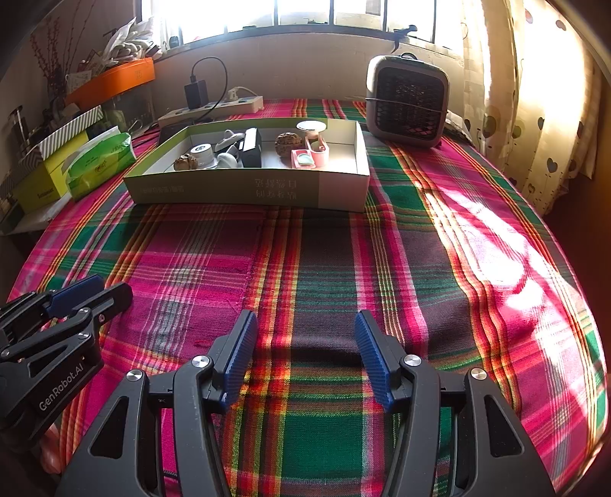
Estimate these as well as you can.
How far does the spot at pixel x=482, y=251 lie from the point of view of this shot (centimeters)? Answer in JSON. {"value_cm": 15.9}
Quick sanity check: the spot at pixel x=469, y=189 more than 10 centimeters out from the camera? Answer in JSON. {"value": true}
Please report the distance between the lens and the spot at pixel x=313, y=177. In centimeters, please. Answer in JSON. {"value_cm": 16.7}
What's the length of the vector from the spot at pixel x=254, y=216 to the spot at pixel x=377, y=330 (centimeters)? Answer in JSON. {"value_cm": 13.2}
